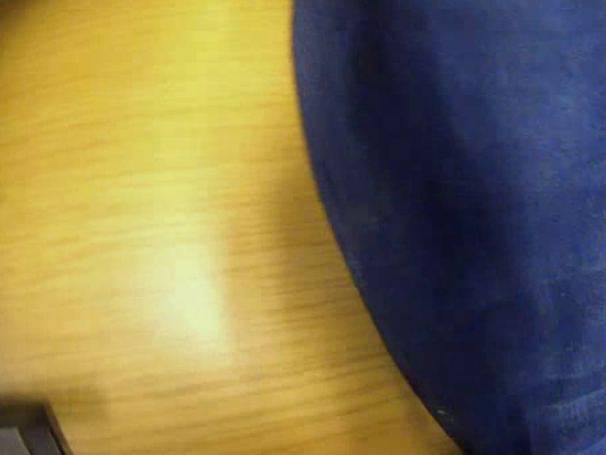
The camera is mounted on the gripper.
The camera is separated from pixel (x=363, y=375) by 11.5cm.
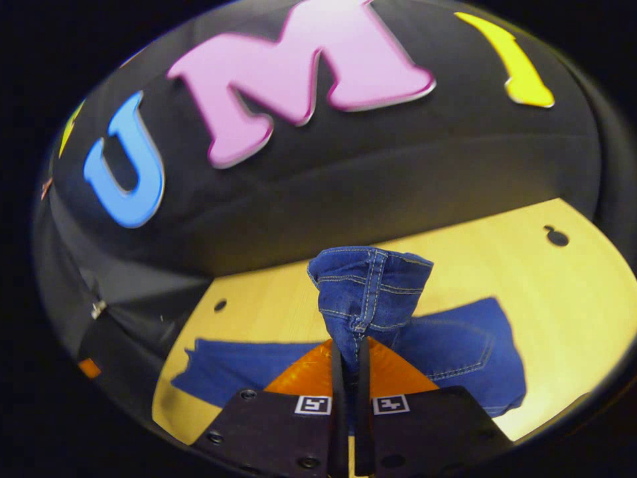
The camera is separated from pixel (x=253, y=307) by 51.2cm.
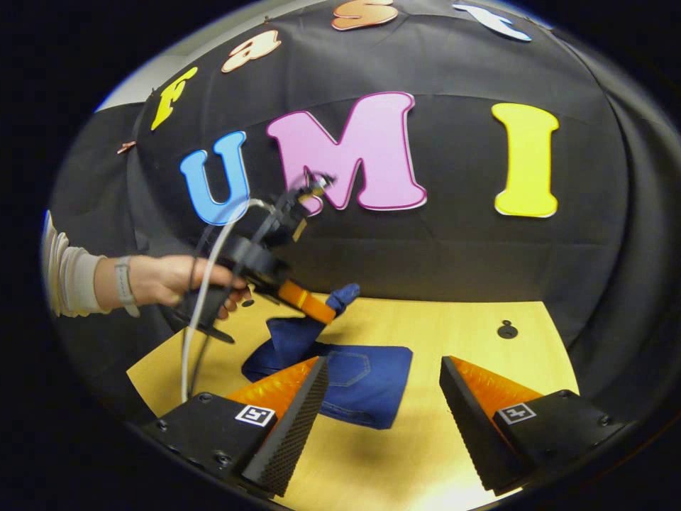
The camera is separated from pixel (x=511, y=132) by 29.4cm.
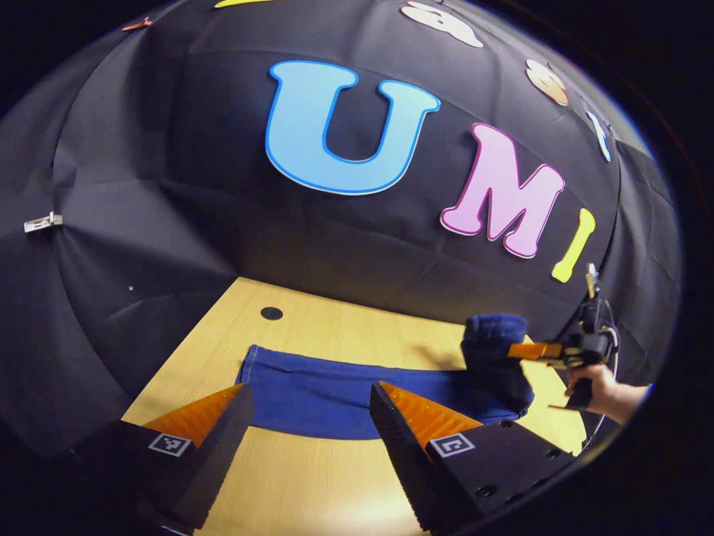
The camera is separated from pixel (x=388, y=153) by 43.5cm.
